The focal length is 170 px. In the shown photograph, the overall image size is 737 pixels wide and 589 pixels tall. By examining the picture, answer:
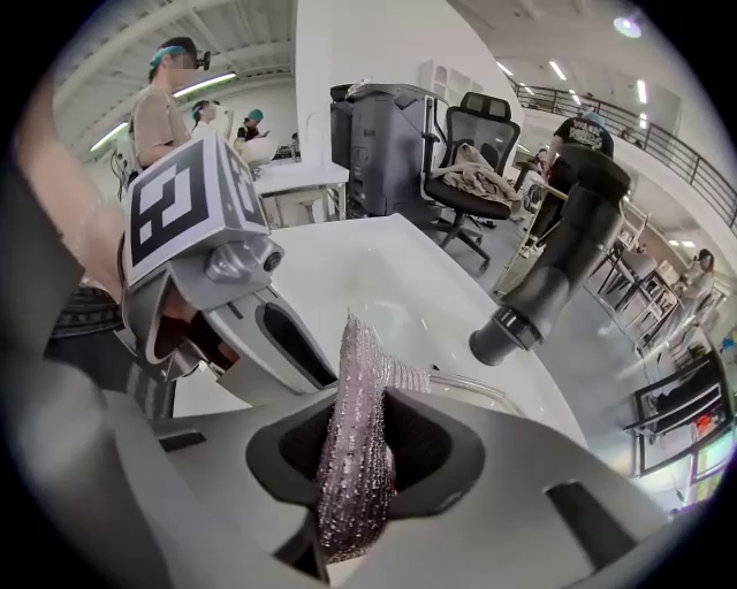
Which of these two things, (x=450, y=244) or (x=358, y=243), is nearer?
(x=358, y=243)

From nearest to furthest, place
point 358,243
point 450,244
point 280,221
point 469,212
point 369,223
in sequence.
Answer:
point 358,243 < point 369,223 < point 469,212 < point 280,221 < point 450,244

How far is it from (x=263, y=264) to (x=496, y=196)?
1.200m

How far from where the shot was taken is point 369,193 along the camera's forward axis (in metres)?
1.185

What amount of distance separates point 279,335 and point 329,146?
155.3 cm

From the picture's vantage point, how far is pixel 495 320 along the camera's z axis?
0.070 m

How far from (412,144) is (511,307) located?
1338 mm

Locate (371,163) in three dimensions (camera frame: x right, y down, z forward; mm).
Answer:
(3, -935, 1042)

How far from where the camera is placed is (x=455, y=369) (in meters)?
0.164

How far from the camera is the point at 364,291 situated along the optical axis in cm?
24.0

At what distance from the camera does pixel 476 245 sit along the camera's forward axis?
1.118 metres

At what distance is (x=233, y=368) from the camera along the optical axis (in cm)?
6.9

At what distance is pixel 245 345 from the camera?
7.1 centimetres

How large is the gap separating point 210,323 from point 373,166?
134.7 centimetres

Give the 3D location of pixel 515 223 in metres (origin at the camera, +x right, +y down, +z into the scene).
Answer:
(2.011, -1.021, 1.897)

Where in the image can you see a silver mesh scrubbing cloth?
(351, 403)

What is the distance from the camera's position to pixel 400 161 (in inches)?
38.51

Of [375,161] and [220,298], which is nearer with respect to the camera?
[220,298]
